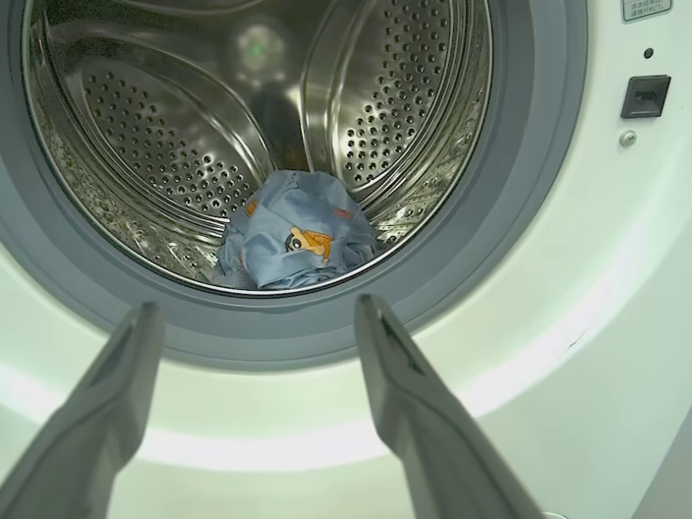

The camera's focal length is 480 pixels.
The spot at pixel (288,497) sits 35.5 centimeters from the camera.
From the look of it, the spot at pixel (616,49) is 23.8 centimeters from the camera.
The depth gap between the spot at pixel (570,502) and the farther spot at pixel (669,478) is 16.8 centimeters.
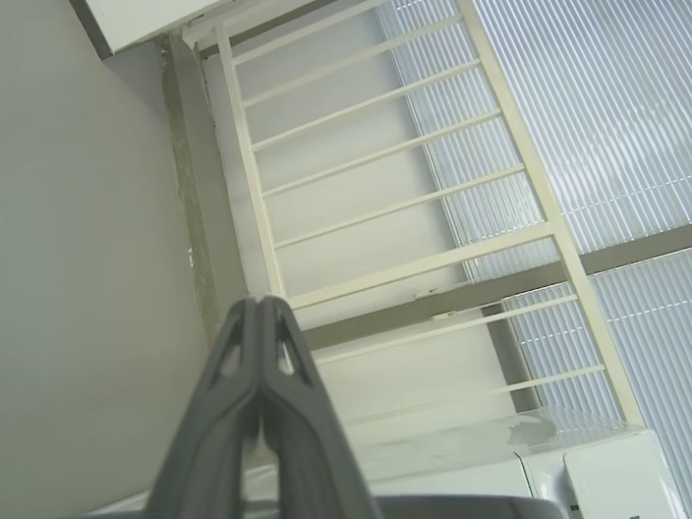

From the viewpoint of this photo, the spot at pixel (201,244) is 129.1 centimeters away.
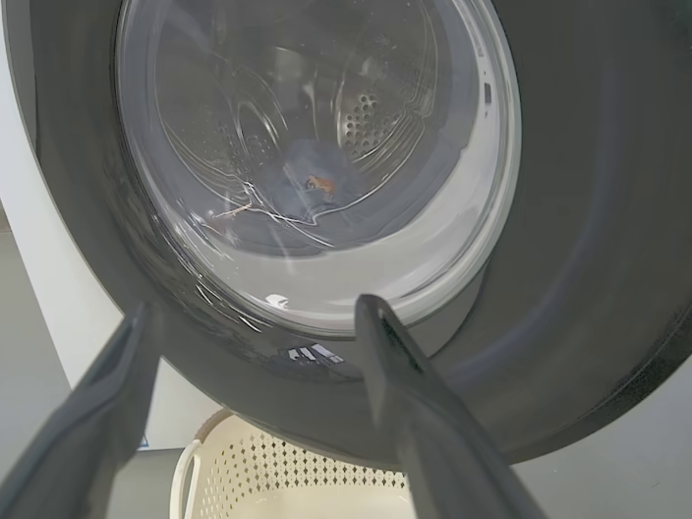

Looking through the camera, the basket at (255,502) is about 56.8 centimeters away.
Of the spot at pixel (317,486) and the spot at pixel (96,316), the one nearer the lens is the spot at pixel (96,316).
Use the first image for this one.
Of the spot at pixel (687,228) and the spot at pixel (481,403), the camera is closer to the spot at pixel (687,228).
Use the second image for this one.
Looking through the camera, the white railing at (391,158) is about 132.5 centimeters away.
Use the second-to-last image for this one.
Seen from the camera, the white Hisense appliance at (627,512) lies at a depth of 48.2 centimeters.
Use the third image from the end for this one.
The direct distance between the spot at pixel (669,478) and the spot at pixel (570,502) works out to 24.7 centimeters.
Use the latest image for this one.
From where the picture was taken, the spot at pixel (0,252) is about 100.9 centimeters away.
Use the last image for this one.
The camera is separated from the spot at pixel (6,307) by 84.6 centimeters.
